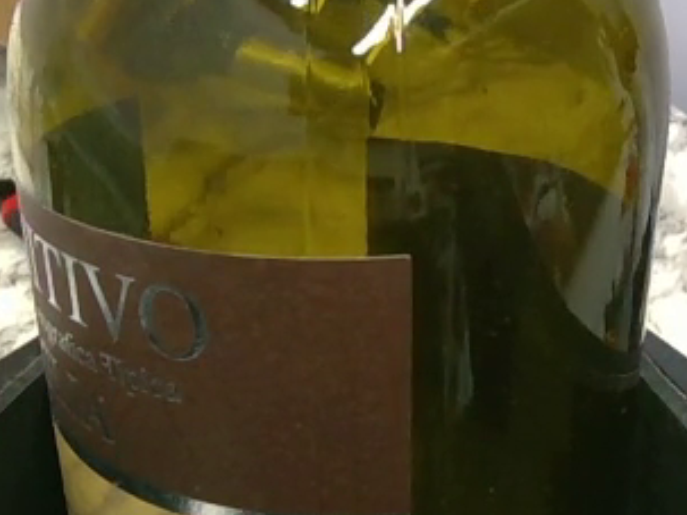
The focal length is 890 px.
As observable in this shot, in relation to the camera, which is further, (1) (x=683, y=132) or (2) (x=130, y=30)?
(1) (x=683, y=132)

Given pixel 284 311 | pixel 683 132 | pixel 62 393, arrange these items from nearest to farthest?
pixel 284 311, pixel 62 393, pixel 683 132

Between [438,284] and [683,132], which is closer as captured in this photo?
[438,284]

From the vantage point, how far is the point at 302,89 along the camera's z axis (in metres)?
0.07

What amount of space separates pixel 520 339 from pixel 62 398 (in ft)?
0.16

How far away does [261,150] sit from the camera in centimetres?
7.4

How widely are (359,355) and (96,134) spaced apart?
3.0 centimetres

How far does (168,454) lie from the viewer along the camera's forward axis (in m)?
0.09

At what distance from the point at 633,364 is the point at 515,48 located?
0.145 ft

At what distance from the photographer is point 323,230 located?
7.4 centimetres

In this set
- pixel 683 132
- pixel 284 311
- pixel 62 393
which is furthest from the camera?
pixel 683 132

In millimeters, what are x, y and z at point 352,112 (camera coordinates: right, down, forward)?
(1, -12, 73)

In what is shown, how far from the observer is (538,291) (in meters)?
0.08

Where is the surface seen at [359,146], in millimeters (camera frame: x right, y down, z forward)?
(1, -9, 73)

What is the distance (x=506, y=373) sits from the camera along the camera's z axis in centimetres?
8.3

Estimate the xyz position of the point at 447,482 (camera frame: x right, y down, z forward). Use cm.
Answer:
(1.0, 2.1, 8.5)

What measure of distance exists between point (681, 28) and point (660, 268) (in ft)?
0.85

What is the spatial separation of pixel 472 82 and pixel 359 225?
0.051 ft

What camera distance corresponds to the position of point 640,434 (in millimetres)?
109

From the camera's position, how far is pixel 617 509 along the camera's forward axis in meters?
0.11

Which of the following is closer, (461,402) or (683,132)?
(461,402)

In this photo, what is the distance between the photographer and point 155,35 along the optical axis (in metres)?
0.07
